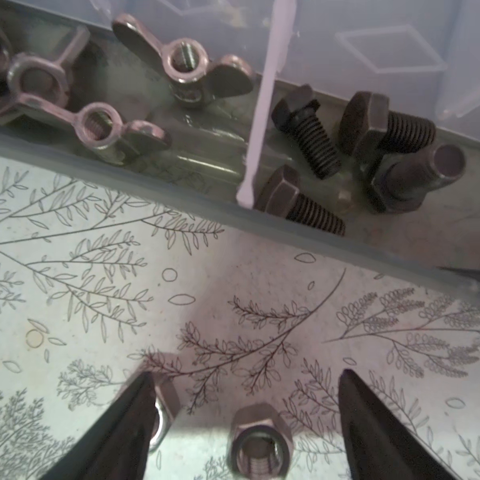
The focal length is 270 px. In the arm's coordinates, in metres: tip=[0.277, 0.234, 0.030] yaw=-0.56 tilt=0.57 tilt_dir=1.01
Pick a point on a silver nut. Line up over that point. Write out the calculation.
Silver nut: pixel (261, 441)
Spot straight below the gripper: (249, 367)
Error right in the picture ≈ 0.004 m
Error up in the picture ≈ -0.028 m
Picture right, in the arm's axes = (cos(yaw), sin(yaw)) = (cos(-0.56), sin(-0.56)) = (0.847, -0.531)
Picture up, in the arm's axes = (-sin(yaw), cos(yaw)) = (0.531, 0.847)
Move = error right · picture right + error up · picture up = 0.004 · (0.847, -0.531) + (-0.028) · (0.531, 0.847) = (-0.011, -0.026) m
Goal = tip + move = (0.277, 0.234) + (-0.011, -0.026) = (0.266, 0.208) m
Distance to move = √((-0.011)² + (-0.026)²) = 0.028 m
Lined up already (within 0.02 m)? 0.028 ≥ 0.02, so no
